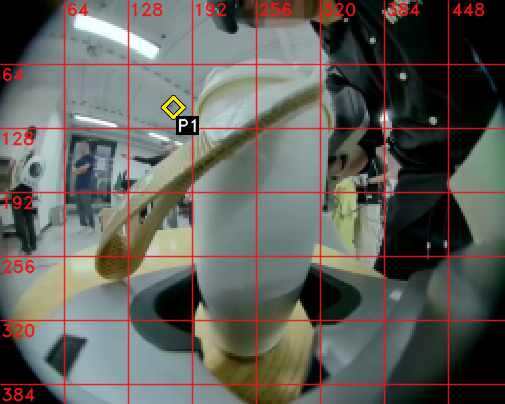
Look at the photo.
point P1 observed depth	2.14 metres
